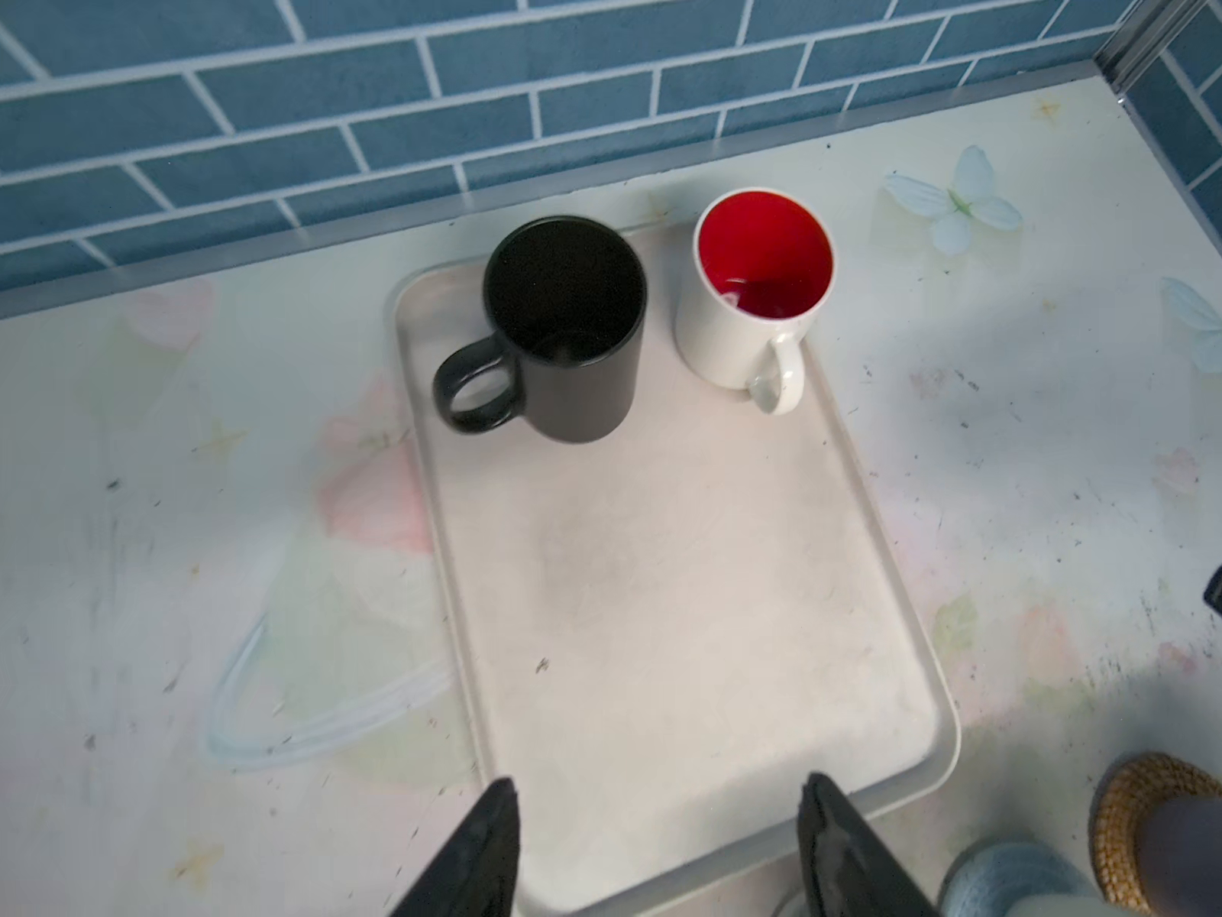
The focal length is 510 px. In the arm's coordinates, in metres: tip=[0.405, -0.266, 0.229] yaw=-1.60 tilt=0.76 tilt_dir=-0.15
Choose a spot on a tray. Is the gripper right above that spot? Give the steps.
Tray: at (657, 594)
Where the gripper would land: (606, 707)
Offset right in the image ≈ 0.030 m
Offset up in the image ≈ 0.060 m
Image right, in the arm's axes = (cos(yaw), sin(yaw)) = (cos(-1.60), sin(-1.60)) = (-0.029, -1.000)
Image up, in the arm's axes = (-sin(yaw), cos(yaw)) = (1.000, -0.029)
Move = offset right × image right + offset up × image up = 0.030 × (-0.029, -1.000) + 0.060 × (1.000, -0.029) = (0.059, -0.032) m
Target = tip + move = (0.405, -0.266) + (0.059, -0.032) = (0.464, -0.298) m
Length of the move = √(0.059² + (-0.032)²) = 0.067 m
Lined up (within 0.02 m)? 0.067 ≥ 0.02, so no
